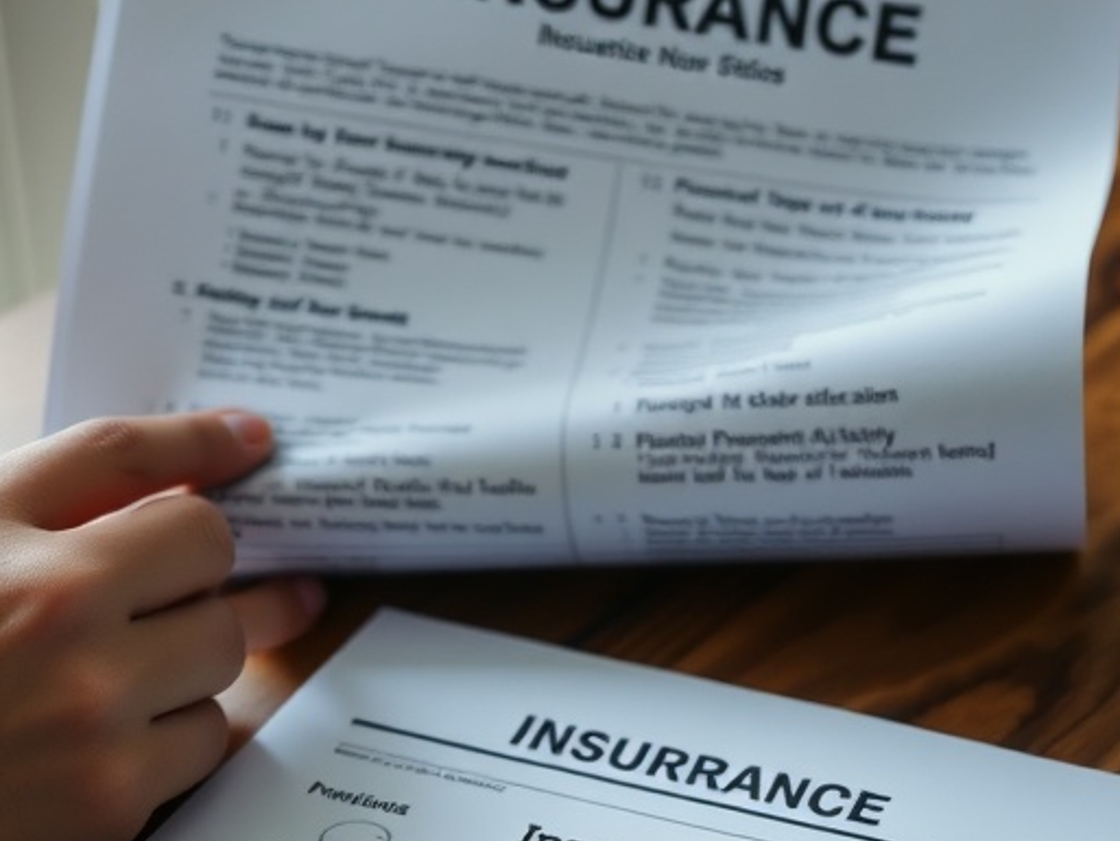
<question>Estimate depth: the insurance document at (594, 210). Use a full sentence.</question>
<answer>From the lens, the insurance document at (594, 210) is about 70.2 centimeters away.</answer>
